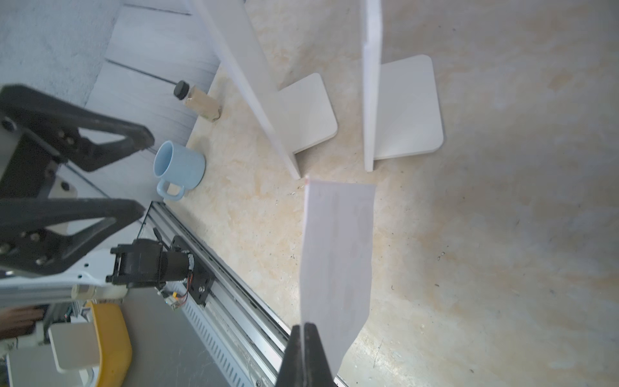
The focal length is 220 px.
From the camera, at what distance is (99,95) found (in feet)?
1.717

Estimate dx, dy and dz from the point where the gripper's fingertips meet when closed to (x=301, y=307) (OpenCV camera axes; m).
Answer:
(-0.002, -0.009, 0.001)

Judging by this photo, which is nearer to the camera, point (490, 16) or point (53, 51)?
point (490, 16)

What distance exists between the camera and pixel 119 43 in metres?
0.523

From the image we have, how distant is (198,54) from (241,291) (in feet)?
2.103

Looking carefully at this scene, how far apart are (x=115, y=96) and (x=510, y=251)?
2.693 ft

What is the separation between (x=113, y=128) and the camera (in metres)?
0.161

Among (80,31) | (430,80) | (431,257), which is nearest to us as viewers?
(431,257)

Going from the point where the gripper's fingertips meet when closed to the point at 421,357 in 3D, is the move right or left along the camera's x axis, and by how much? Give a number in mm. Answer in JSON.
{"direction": "right", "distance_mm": 136}

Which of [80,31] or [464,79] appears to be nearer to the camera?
[464,79]

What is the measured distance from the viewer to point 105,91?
529 mm

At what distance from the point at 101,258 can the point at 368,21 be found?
0.493m

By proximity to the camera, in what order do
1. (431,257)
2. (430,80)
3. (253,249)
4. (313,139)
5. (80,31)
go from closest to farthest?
(431,257), (430,80), (313,139), (253,249), (80,31)

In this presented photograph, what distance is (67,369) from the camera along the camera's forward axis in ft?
1.522

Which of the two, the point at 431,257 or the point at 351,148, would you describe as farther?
the point at 351,148

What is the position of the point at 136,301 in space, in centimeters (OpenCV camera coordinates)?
(-47.6, 24.9, 60.7)

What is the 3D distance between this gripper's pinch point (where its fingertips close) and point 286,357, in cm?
2.0

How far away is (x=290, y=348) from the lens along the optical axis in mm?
79

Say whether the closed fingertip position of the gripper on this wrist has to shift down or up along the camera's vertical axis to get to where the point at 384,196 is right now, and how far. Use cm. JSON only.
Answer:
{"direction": "up", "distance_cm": 6.2}

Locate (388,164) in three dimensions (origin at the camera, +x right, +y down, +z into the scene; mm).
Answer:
(122, -55, 318)

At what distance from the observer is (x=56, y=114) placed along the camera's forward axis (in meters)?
0.146

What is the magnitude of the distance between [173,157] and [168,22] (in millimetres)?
359

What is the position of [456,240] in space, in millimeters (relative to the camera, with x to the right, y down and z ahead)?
(180, 38, 258)

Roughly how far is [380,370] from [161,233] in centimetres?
60.5

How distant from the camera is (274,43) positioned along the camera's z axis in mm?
517

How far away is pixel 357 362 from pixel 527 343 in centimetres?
18.3

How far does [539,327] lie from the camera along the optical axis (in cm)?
21.0
